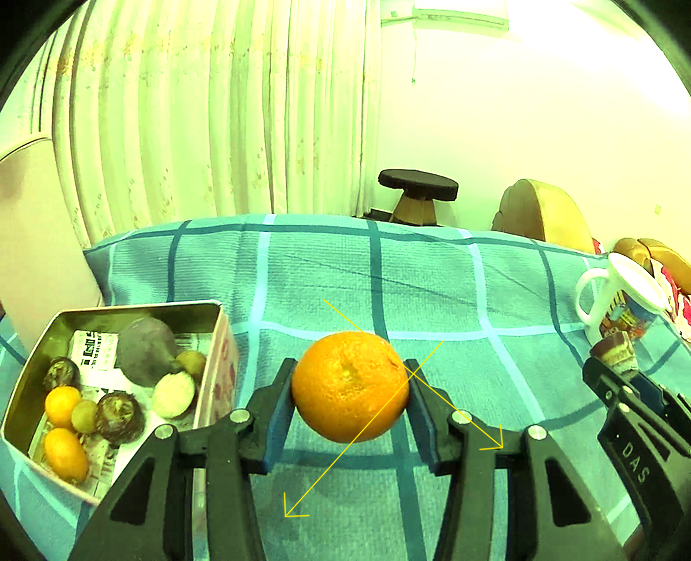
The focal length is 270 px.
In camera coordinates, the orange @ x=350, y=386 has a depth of 9 centimeters.
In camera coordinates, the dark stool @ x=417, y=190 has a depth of 178 centimeters.
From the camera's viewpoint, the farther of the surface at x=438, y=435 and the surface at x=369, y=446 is the surface at x=369, y=446.
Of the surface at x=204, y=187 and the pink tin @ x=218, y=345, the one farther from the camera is the surface at x=204, y=187.
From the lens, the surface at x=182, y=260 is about 23 centimeters away.
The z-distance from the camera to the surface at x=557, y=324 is 24 centimeters.
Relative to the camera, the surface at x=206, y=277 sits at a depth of 23 centimeters.
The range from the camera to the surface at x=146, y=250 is 23 centimeters.
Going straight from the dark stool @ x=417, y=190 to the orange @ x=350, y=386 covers 194 centimeters.
